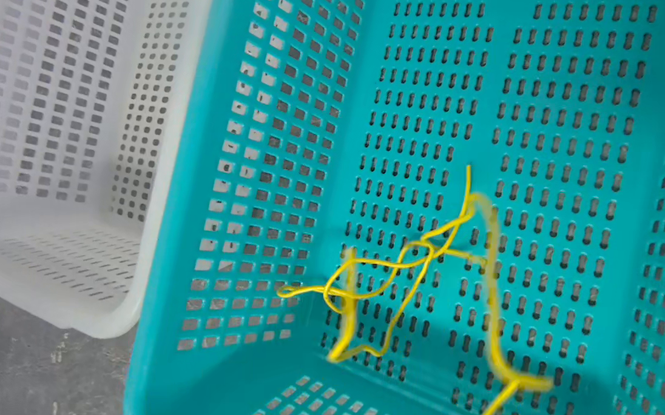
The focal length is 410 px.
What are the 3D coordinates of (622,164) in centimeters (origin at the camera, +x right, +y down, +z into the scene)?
(16.0, -2.2, 20.0)

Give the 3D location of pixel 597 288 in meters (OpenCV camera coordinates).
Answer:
(0.146, 0.042, 0.201)

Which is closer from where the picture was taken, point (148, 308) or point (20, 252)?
point (148, 308)

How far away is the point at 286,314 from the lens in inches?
11.36

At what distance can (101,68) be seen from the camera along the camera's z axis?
0.44 metres

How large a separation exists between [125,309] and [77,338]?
0.26m

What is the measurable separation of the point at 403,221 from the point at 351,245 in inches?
1.68

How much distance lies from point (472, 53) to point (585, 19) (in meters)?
0.07

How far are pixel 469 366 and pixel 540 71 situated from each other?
0.17 meters

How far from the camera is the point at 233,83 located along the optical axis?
239 mm

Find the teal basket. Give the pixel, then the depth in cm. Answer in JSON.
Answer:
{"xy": [158, 365], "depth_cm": 23.6}

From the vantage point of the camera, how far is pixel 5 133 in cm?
40.3

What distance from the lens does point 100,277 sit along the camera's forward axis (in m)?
0.31

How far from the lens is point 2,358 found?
1.740 ft

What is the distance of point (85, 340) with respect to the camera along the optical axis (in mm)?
451

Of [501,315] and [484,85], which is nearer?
[501,315]

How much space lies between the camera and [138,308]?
242 mm
